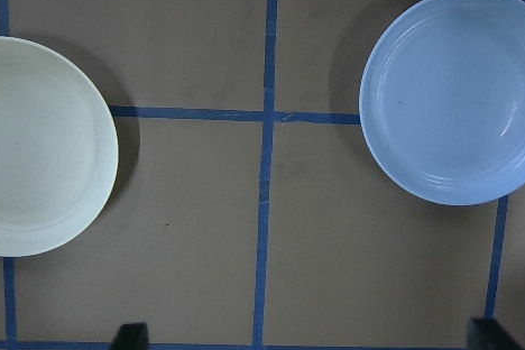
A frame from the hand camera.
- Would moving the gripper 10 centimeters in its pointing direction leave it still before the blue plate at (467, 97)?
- yep
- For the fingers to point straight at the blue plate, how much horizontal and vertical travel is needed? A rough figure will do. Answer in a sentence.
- Lining the jaws up with the blue plate requires a translation of 18 centimeters to the right and 7 centimeters up.
